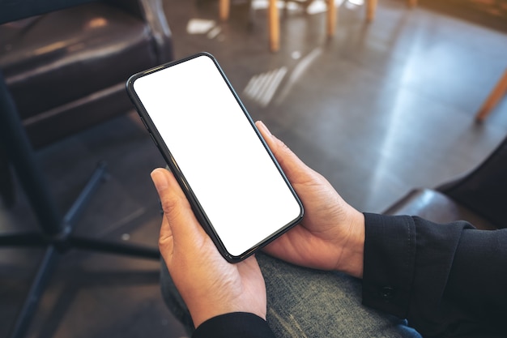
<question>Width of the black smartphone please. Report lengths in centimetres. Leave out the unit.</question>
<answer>6.8</answer>
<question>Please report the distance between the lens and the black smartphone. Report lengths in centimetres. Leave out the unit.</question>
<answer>37.5</answer>
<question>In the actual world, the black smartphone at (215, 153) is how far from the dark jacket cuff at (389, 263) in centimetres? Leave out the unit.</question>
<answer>14.4</answer>
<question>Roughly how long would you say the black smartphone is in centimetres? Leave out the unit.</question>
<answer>14.8</answer>
